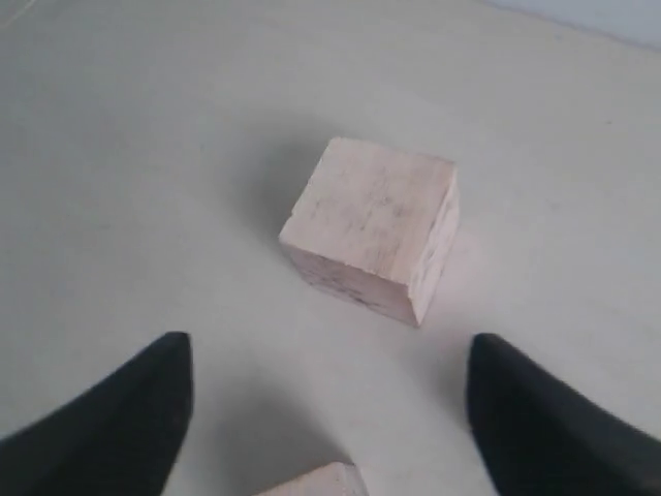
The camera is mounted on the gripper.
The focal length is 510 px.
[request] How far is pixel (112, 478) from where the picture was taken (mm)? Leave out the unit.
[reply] 79
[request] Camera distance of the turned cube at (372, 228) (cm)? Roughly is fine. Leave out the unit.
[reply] 26
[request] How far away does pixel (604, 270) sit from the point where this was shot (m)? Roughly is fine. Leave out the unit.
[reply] 0.31
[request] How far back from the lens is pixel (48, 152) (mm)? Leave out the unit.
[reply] 466
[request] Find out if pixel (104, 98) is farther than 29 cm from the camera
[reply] yes
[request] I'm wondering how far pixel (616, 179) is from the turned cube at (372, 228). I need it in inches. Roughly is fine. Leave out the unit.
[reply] 7
